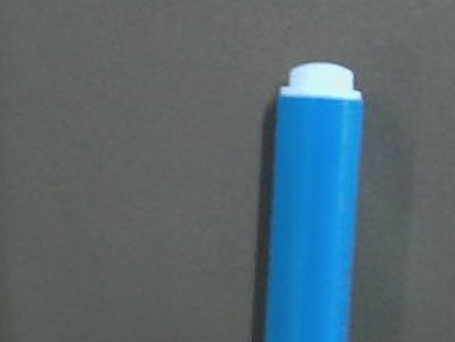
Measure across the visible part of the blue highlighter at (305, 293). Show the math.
Physical span ≈ 1.5 cm
Edges: (269, 292), (349, 296)
Span in pixels = √((349 - 269)² + (296 - 292)²) = 80 px
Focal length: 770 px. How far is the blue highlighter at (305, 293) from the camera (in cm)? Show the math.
Depth = focal length × physical span / span in pixels = 770 × 1.5 / 80 = 14.4 cm
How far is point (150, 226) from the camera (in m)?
0.15
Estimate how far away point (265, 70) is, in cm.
15.2
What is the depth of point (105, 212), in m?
0.15
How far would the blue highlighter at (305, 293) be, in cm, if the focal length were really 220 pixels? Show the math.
Depth = focal length × physical span / span in pixels = 220 × 1.5 / 80 = 4.1 cm
